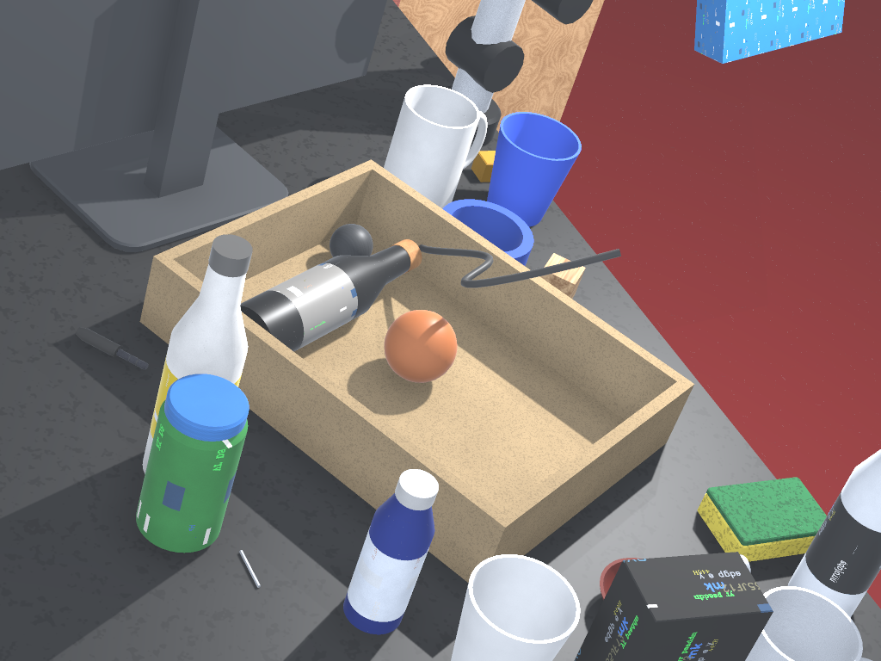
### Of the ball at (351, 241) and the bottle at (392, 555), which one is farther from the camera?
ball

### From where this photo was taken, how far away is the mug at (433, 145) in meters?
1.71

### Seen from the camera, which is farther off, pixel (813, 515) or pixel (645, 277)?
pixel (645, 277)

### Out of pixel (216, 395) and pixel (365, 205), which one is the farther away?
pixel (365, 205)

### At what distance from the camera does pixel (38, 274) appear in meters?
1.53

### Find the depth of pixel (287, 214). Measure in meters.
1.59

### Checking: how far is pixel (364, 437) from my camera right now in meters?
1.39

